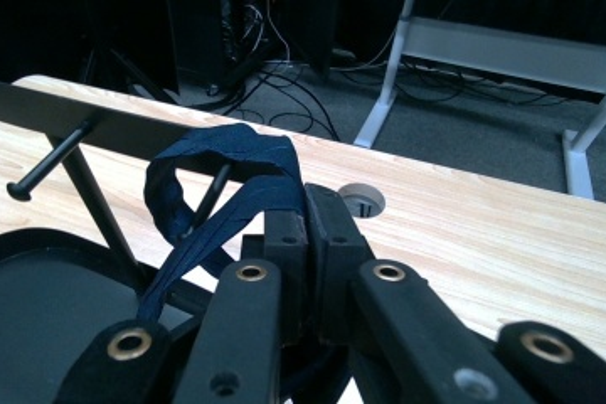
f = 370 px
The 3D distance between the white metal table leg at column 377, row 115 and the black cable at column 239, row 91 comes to 64.0cm.
